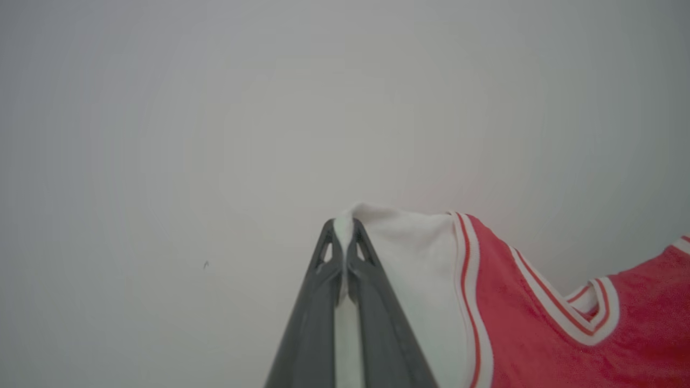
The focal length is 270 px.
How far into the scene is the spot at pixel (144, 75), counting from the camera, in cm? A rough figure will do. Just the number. 25
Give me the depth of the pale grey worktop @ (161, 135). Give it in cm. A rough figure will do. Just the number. 25
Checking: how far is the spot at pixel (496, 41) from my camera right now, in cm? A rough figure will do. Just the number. 28
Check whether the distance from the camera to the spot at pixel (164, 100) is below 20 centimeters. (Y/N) N
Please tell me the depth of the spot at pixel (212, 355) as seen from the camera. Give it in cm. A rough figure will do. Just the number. 27
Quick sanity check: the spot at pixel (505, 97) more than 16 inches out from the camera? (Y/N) N
